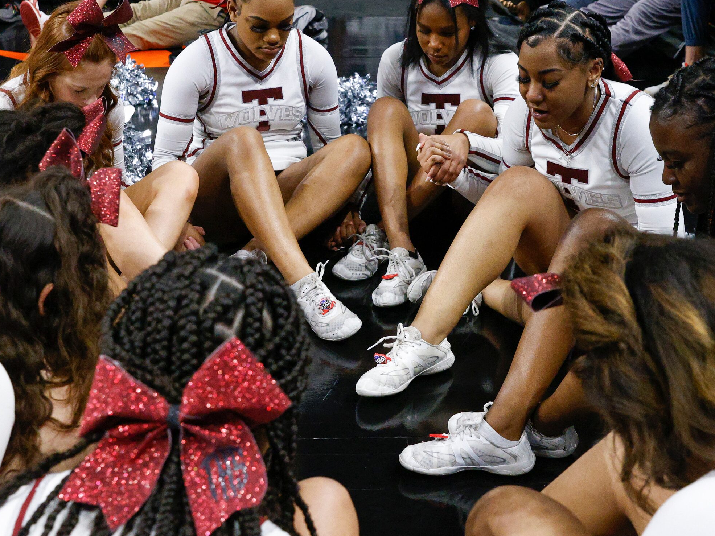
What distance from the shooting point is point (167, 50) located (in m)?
5.65

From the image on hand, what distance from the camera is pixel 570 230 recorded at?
2257mm

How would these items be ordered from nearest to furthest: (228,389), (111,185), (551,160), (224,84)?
(228,389)
(111,185)
(551,160)
(224,84)

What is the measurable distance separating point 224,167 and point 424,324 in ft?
3.00

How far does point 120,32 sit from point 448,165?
1.03 m

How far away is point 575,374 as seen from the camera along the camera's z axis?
1.22 m

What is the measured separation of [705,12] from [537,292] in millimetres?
3677

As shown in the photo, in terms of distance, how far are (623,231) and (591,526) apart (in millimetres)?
630

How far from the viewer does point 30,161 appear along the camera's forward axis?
73.9 inches

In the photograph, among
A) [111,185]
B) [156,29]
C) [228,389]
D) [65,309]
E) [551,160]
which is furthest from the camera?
[156,29]

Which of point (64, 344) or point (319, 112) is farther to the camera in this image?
point (319, 112)

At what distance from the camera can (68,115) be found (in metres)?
2.02

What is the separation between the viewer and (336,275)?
9.84ft

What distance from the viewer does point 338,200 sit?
2.98 meters

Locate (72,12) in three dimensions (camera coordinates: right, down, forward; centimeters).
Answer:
(-76, -68, 236)

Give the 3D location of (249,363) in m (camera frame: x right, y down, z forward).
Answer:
(-0.12, 0.11, 1.01)

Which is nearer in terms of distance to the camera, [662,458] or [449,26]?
[662,458]

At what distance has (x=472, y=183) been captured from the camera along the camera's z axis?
2.91m

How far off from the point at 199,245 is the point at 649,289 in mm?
1932

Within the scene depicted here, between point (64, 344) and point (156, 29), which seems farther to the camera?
point (156, 29)

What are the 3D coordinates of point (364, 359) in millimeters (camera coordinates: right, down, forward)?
(20, 267, 2574)

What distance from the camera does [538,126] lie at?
249 cm

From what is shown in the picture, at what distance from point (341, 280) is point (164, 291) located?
195cm
